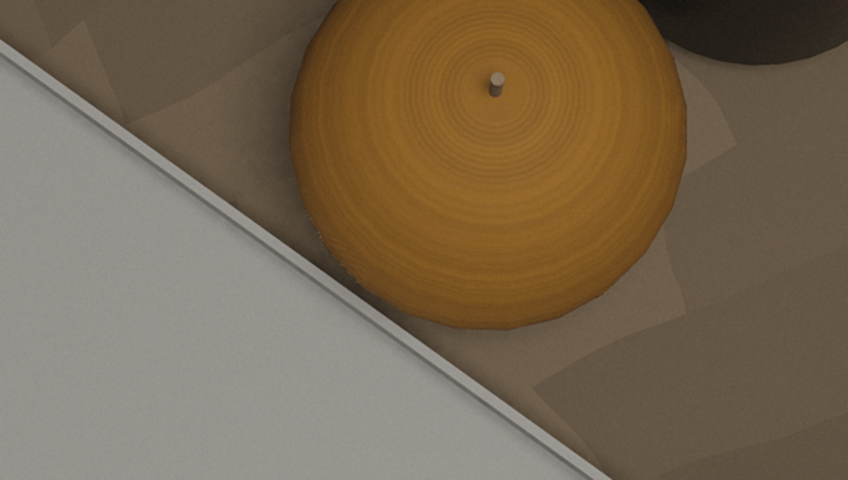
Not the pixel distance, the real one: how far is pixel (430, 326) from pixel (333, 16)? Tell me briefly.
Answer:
My estimate is 8.3 centimeters.
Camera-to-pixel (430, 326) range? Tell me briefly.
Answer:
42.3 centimeters or so.
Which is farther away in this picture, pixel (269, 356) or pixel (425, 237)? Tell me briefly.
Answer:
Pixel (269, 356).
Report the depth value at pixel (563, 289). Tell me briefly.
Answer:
I'd say 36.8 centimeters.
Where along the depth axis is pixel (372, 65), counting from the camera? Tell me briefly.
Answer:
Roughly 35.8 centimeters from the viewpoint.
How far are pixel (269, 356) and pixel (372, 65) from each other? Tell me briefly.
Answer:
It's about 8.9 centimeters.
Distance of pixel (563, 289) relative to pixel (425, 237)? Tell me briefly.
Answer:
approx 3.1 centimeters
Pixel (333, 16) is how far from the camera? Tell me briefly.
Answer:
37.6 centimeters from the camera.
